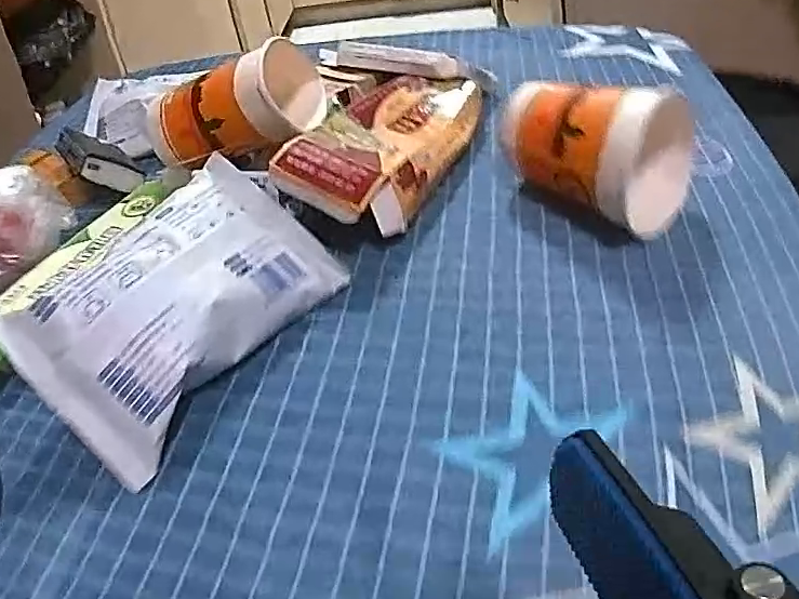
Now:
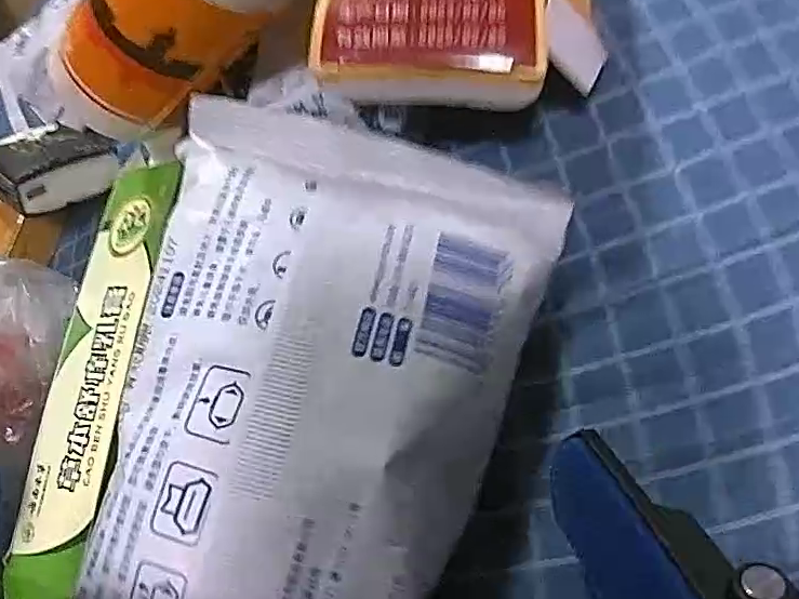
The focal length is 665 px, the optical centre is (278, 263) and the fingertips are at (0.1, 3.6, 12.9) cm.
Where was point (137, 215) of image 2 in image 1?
[145, 202]
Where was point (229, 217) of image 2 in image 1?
[201, 201]
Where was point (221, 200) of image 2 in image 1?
[201, 194]
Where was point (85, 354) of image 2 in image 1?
[80, 248]
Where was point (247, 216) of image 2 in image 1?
[209, 203]
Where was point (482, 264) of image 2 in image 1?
[294, 271]
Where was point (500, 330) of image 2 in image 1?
[287, 295]
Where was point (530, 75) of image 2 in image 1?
[354, 207]
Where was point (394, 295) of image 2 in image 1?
[251, 256]
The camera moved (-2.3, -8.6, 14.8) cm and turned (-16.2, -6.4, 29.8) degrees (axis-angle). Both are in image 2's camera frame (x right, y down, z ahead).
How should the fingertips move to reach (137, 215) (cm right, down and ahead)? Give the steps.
Same point in image 1: (145, 202)
Lens distortion: small
With the camera's turn undone = (145, 202) rotated by (16.2, 6.4, -29.8) degrees = (151, 74)
Shift in y = 74 - 215 = -141 px
Pixels from centre = 74 - 263 = -189 px
Depth = (focal length · move down - pixels from centre · move ahead) / shift = (665 · (-8.6) - (-189) · 14.8) / (-141) = (-5719 - (-2797.2)) / (-141) = -2921.8 / (-141) = 20.7 cm
Right of the camera = (x - centre x) · depth / focal length = (137 - 278) · 20.7 / 665 = -4.4 cm
Down from the camera = (y - centre y) · depth / focal length = (215 - 263) · 20.7 / 665 = -1.5 cm
Offset = (right, down, depth) - fingertips = (-4.4, -1.5, 20.7) - (0.1, 3.6, 12.9) = (-4.5, -5.1, 7.8) cm
Between the fingers? no
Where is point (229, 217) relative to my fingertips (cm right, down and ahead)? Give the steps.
Same point in image 1: (201, 201)
Lens distortion: small
With the camera's turn undone = (201, 201) rotated by (16.2, 6.4, -29.8) degrees = (199, 42)
Shift in y = 42 - 217 = -175 px
Pixels from centre = 42 - 263 = -221 px
Depth = (focal length · move down - pixels from centre · move ahead) / shift = (665 · (-8.6) - (-221) · 14.8) / (-175) = (-5719 - (-3270.8)) / (-175) = -2448.2 / (-175) = 14.0 cm
Right of the camera = (x - centre x) · depth / focal length = (229 - 278) · 14.0 / 665 = -1.0 cm
Down from the camera = (y - centre y) · depth / focal length = (217 - 263) · 14.0 / 665 = -1.0 cm
Offset = (right, down, depth) - fingertips = (-1.0, -1.0, 14.0) - (0.1, 3.6, 12.9) = (-1.1, -4.6, 1.1) cm
Between the fingers? no
